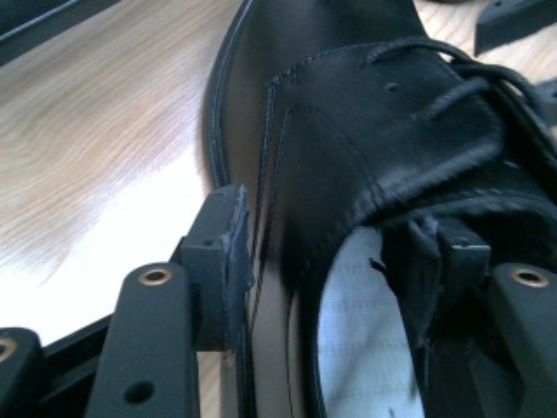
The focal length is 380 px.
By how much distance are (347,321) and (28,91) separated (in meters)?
0.171

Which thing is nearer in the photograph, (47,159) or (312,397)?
(312,397)

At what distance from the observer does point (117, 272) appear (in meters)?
0.147

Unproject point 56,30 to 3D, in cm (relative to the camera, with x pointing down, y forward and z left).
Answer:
(-8.1, 16.9, 10.1)

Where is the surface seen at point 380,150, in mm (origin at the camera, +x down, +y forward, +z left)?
(-13, 85, -23)

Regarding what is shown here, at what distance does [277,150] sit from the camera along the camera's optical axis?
0.113 meters

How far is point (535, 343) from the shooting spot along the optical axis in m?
0.055

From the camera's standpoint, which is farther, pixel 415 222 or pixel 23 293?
pixel 23 293

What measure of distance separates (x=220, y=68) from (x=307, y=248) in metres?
0.133

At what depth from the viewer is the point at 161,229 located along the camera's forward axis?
6.21 inches

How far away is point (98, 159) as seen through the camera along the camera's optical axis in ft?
0.520

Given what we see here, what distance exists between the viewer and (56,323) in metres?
0.135

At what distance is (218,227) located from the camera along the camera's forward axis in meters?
0.082

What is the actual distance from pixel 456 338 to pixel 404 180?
0.035 metres

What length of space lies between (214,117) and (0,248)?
101 mm

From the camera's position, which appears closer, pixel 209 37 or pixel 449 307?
pixel 449 307

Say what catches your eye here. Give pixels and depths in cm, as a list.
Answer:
- shoe (362, 138): 8.9 cm

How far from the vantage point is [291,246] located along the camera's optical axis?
0.299ft
